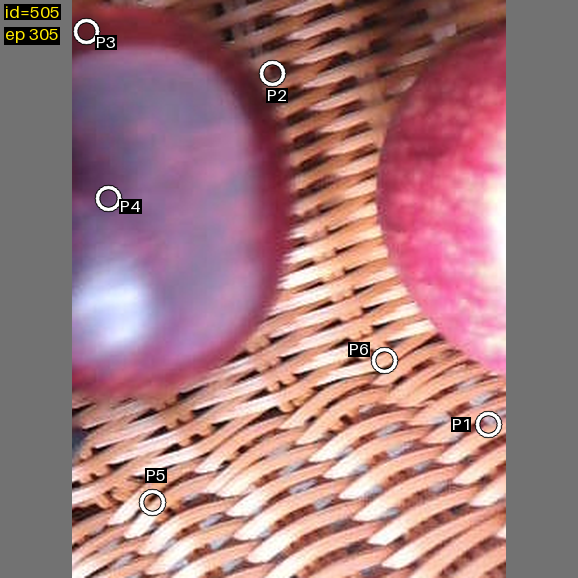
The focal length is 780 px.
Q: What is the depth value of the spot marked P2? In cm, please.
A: 16.8
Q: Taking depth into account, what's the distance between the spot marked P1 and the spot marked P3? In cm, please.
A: 11.5
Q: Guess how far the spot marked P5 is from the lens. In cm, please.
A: 17.3
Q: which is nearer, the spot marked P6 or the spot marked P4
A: spot marked P4
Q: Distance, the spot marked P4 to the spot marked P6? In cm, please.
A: 10.1
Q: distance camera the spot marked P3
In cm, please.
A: 10.6
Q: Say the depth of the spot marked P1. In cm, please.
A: 17.2
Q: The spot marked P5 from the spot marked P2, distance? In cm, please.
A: 9.6
